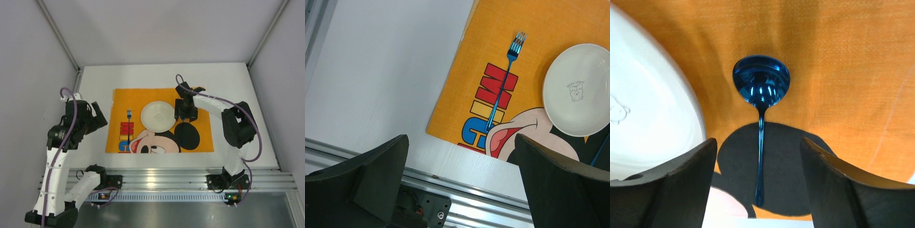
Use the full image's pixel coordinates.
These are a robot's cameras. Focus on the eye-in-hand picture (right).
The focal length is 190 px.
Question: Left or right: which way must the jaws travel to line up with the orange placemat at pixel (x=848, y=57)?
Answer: right

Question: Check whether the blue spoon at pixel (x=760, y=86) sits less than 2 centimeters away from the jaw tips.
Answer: no

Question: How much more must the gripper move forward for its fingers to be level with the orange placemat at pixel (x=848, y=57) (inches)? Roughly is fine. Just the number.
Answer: 1

